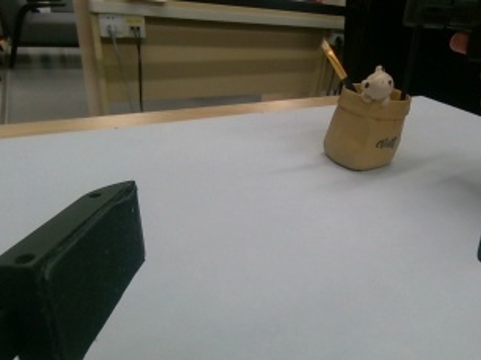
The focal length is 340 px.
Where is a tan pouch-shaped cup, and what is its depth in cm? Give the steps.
Location: (362, 140)
Endpoints: (352, 168), (375, 101)
Size in the image = √((375 − 352)² + (168 − 101)²) = 71 px
True size ≈ 7.2 cm
Depth = focal length × true size ÷ size in the image = 340 × 7.2 ÷ 71 = 34.5 cm
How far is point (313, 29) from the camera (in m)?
1.792
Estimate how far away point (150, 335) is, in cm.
17.4
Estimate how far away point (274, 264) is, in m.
0.230
